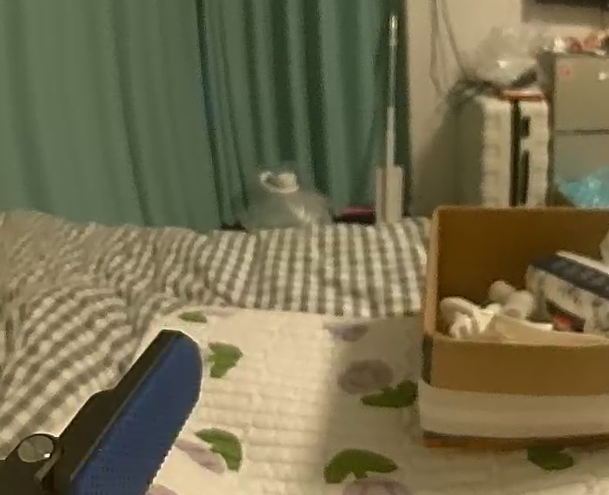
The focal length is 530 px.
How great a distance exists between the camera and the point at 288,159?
7.961 ft

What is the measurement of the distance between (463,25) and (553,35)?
1.332ft

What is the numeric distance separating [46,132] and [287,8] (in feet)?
4.358

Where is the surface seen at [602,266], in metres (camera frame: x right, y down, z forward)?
(0.235, 0.020, 0.373)

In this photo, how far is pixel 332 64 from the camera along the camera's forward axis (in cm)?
222.5

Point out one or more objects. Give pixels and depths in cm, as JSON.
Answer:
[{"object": "open cardboard box", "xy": [569, 367], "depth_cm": 29.7}]

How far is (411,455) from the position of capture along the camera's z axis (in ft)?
1.221

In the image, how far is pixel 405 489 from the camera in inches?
13.71

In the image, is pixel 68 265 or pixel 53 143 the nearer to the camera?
pixel 68 265

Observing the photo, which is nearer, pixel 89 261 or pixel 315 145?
pixel 89 261

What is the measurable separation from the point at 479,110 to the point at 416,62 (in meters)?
0.472

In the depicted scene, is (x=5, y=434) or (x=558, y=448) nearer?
(x=5, y=434)

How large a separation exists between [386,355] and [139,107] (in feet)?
4.998

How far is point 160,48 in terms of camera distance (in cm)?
183.6

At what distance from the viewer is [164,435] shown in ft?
0.329

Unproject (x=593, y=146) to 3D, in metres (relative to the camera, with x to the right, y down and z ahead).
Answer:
(1.096, -0.376, 1.776)

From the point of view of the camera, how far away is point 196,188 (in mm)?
2246

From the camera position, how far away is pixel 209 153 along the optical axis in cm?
237.4
